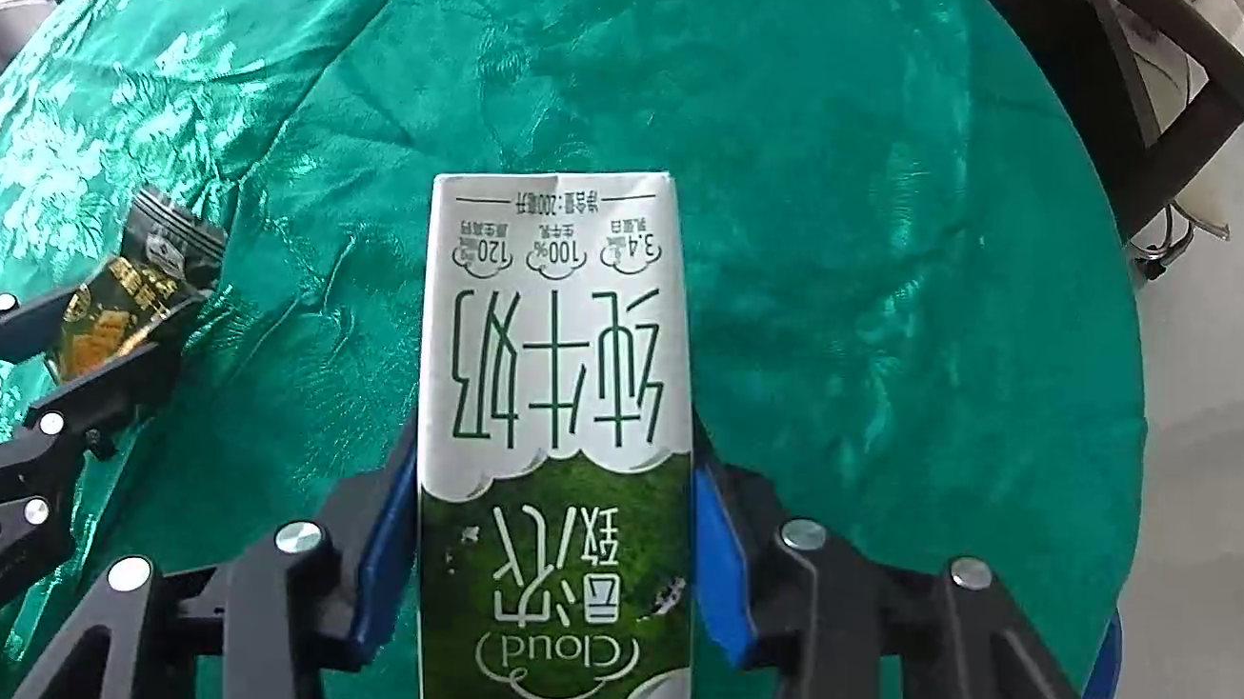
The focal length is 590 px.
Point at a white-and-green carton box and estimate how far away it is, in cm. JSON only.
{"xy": [555, 353], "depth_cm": 10.2}
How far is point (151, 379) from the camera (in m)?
0.146
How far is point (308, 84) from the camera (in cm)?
21.4
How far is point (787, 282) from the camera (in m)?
0.168
